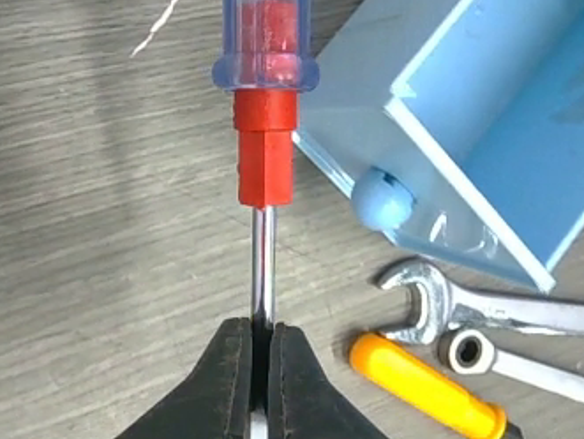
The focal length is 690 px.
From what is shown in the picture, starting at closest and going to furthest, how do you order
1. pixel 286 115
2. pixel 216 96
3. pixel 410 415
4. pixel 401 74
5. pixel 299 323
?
pixel 286 115 → pixel 401 74 → pixel 216 96 → pixel 299 323 → pixel 410 415

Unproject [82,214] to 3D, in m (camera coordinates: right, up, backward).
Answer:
(-0.064, 0.002, -0.210)

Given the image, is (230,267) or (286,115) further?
(230,267)

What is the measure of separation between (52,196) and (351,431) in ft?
0.485

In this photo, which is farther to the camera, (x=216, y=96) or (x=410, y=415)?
(x=410, y=415)

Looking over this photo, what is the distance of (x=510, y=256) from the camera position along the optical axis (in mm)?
187

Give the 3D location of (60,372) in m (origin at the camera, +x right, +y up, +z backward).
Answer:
(-0.073, -0.048, -0.213)

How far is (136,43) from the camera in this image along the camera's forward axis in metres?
0.212

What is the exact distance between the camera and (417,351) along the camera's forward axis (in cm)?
27.1

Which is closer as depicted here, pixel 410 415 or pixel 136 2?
pixel 136 2

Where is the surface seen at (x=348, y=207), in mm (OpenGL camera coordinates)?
(20, 4, -250)

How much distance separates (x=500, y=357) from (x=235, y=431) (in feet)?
0.718

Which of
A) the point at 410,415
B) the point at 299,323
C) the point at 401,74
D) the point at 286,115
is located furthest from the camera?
the point at 410,415

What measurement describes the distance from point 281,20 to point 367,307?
15.2 cm

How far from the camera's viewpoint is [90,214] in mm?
212

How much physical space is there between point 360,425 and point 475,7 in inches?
8.06

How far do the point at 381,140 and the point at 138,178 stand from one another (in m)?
0.080

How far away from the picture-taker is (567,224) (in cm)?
20.2

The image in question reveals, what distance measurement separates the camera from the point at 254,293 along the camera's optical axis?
13.7 centimetres

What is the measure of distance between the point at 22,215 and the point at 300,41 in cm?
11.5

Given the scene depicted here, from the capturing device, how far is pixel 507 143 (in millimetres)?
251

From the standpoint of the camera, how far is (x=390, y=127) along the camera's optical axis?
0.170 m

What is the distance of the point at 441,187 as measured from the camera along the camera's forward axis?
0.588 ft
